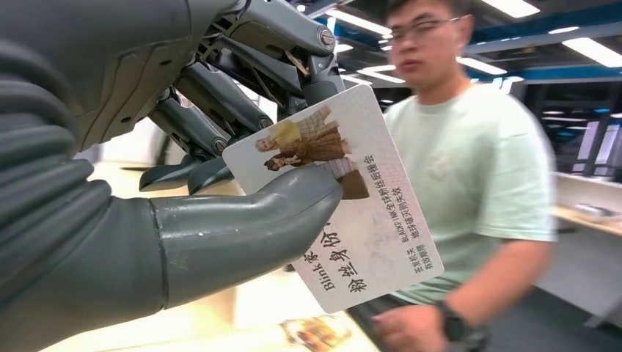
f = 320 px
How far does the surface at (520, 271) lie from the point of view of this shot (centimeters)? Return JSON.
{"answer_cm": 50}

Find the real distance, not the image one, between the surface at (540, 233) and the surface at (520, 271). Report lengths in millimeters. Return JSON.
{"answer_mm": 72}

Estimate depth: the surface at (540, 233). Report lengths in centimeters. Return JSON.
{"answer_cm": 51}

